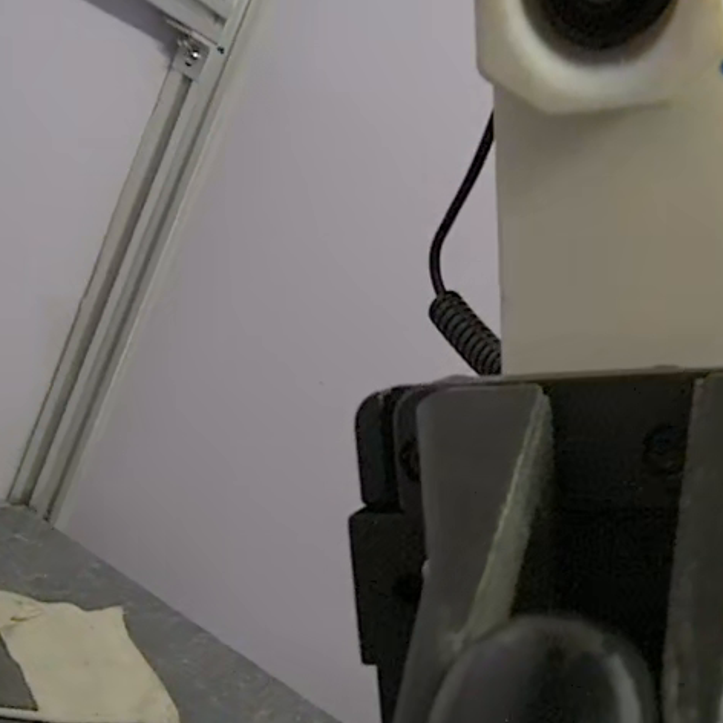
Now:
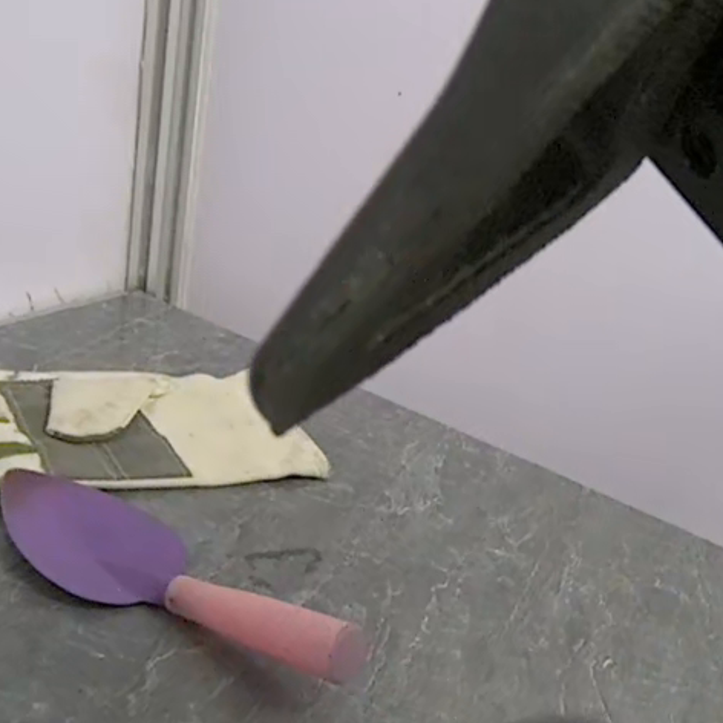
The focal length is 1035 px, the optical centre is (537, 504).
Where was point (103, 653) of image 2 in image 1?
out of view
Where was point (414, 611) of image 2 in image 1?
out of view
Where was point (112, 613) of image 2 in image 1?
out of view
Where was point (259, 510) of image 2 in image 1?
out of view
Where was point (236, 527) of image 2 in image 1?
out of view
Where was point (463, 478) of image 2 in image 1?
out of view
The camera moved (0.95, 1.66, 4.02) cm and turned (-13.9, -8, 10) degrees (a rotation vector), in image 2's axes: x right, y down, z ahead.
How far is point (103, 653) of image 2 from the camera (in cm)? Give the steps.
Match in image 1: out of view, so can't triangulate
Depth ≈ 45.3 cm
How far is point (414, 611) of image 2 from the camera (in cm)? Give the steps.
Match in image 1: out of view, so can't triangulate
Depth ≈ 54.3 cm
